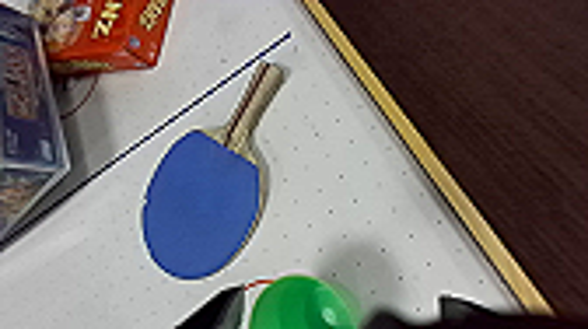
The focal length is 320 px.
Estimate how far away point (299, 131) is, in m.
0.286
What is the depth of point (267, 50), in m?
0.320
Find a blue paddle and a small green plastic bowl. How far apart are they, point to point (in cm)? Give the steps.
Blue paddle: at (204, 197), depth ≈ 30.2 cm
Small green plastic bowl: at (302, 302), depth ≈ 24.1 cm
Gap in the image plane ≈ 11.8 cm
Depth gap = 30.2 - 24.1 = 6.1 cm
Straight-line distance = √(gap in the image plane² + depth gap²) = √(11.8² + 6.1²) = 13.3 cm
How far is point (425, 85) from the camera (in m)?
0.960
